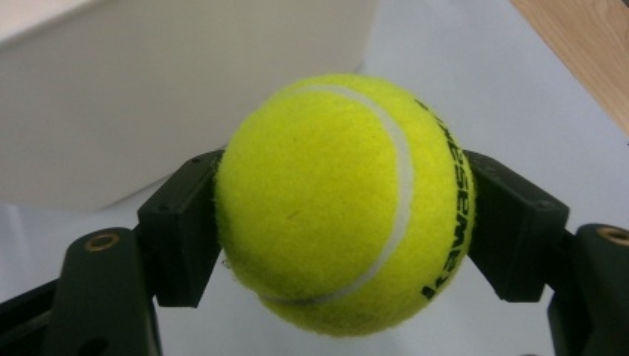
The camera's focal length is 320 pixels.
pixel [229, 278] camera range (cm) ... 21.0
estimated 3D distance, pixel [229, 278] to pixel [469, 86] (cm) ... 21.7
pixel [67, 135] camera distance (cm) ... 13.5
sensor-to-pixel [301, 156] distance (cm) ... 6.5
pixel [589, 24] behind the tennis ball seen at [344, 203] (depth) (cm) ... 20.5
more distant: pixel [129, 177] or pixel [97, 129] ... pixel [129, 177]
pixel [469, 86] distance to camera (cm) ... 23.6
